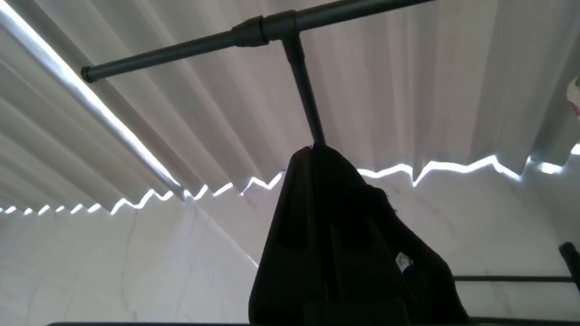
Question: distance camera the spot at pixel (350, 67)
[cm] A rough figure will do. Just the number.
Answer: 103

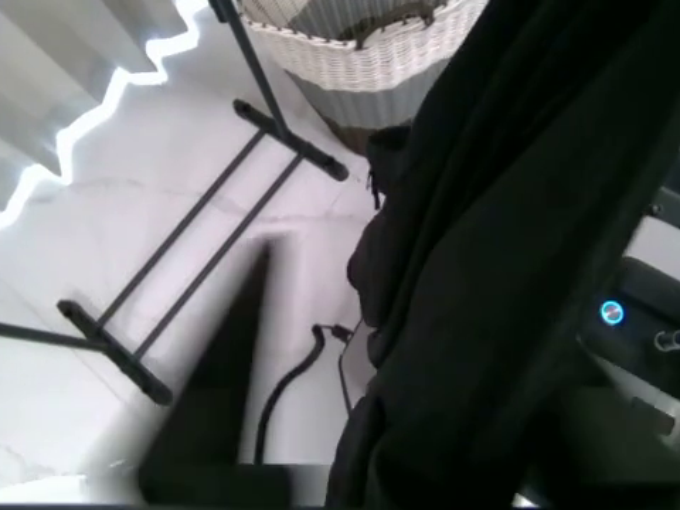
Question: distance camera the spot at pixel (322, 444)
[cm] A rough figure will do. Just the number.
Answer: 101

